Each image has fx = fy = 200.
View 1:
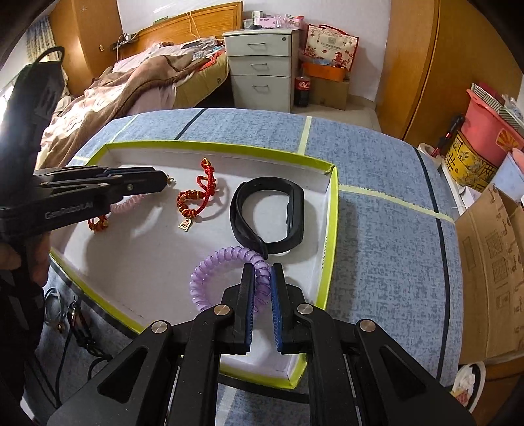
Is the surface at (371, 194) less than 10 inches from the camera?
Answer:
yep
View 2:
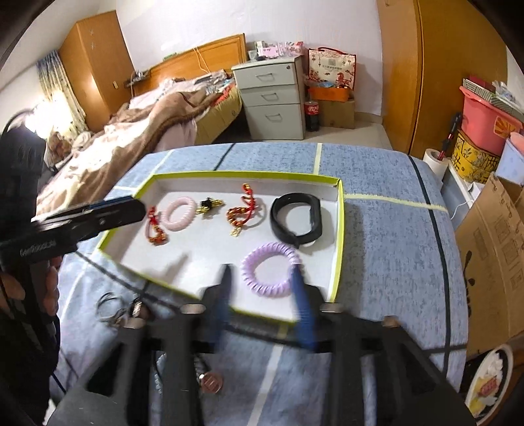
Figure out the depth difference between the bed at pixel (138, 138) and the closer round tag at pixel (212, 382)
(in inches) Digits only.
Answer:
25.2
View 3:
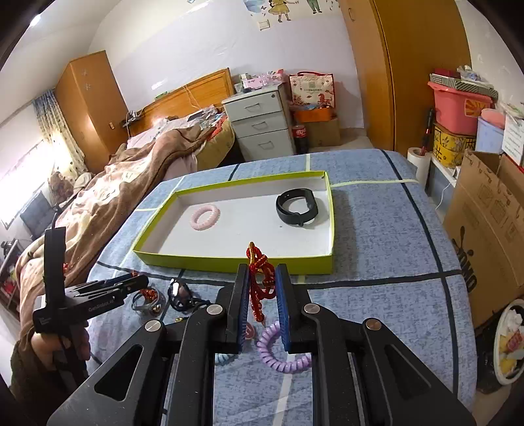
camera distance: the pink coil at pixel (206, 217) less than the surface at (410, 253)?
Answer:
nope
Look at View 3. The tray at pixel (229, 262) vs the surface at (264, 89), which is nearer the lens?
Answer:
tray at pixel (229, 262)
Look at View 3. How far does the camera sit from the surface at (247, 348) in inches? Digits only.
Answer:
6.2
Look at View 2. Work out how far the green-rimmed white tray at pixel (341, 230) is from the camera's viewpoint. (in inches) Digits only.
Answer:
6.4
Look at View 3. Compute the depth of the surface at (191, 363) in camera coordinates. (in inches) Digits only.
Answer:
1.9
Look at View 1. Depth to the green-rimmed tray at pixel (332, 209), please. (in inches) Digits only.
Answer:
5.0
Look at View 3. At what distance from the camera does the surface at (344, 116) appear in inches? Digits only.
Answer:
58.4
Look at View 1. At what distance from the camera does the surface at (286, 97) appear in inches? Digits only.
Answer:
42.8
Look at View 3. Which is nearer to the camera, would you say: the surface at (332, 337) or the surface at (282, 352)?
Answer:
surface at (332, 337)
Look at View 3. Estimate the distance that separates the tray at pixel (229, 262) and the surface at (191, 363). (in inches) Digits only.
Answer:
6.3
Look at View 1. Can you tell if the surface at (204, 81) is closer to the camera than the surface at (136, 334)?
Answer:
nope
